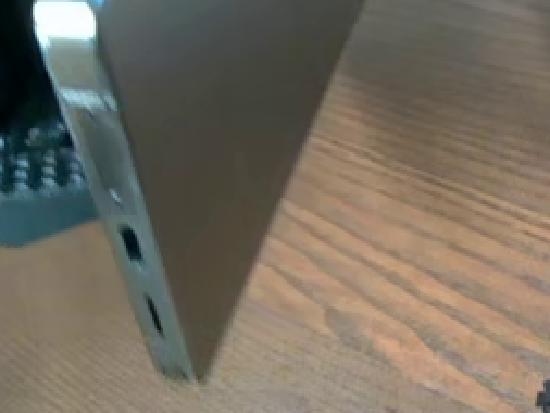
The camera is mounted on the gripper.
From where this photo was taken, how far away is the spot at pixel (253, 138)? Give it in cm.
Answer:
Approximately 13 cm.
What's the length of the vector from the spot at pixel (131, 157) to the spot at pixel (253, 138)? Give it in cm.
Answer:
Approximately 4 cm.
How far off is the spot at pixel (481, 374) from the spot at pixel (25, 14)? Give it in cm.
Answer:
Approximately 23 cm.
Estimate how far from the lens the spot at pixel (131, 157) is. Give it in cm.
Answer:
Approximately 9 cm.
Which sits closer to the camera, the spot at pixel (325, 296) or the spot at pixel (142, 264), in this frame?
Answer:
The spot at pixel (142, 264).
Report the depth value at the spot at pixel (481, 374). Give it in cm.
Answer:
Approximately 30 cm.
